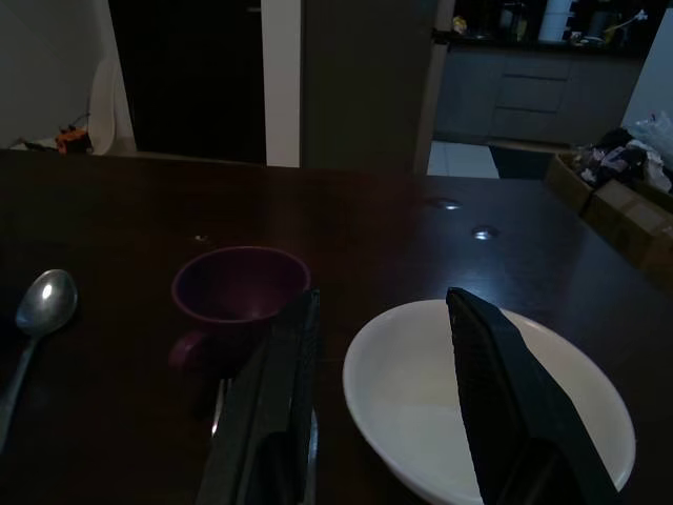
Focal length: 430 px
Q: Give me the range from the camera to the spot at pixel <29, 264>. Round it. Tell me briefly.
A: Roughly 43 cm from the viewpoint.
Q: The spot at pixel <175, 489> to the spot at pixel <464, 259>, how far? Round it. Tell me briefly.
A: Somewhere around 36 cm.
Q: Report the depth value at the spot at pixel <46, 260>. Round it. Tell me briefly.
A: 44 cm from the camera.
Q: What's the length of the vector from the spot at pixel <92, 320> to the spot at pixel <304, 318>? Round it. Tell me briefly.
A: My estimate is 33 cm.
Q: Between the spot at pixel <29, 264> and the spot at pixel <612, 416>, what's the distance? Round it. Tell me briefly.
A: Somewhere around 50 cm.
